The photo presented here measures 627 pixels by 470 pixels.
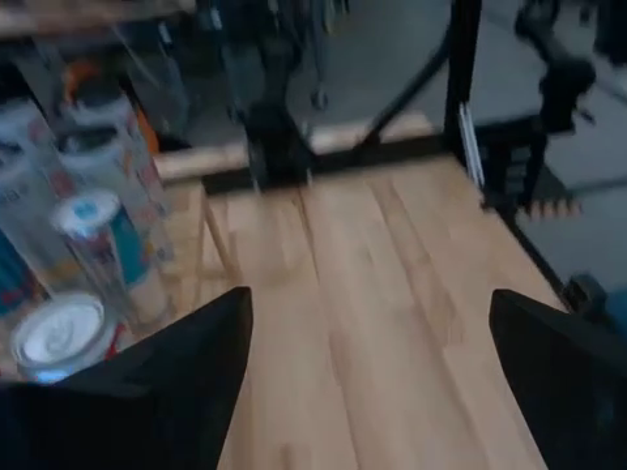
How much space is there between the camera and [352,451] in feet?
1.542

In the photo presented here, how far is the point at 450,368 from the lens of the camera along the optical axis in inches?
20.83

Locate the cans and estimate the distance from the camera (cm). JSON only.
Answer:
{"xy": [106, 247], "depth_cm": 34.4}

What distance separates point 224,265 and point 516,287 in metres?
0.454

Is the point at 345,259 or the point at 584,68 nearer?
the point at 345,259

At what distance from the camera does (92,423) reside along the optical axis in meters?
0.048

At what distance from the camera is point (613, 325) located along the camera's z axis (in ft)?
1.679

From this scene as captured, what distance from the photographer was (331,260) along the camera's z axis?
69.5cm

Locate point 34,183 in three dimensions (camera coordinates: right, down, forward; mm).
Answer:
(-243, -45, 386)

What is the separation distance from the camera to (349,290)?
64.3cm

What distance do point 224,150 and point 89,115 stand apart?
54.6 cm

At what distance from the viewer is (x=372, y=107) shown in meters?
2.841

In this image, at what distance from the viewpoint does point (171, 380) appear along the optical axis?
2.55 inches

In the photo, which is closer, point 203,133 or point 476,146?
point 476,146

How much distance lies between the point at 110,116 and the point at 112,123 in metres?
0.029

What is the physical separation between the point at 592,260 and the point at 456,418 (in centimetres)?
169.8

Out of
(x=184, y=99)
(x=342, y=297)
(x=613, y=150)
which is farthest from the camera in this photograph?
(x=184, y=99)

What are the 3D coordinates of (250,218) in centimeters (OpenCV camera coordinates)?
(-11.6, -3.0, 79.6)
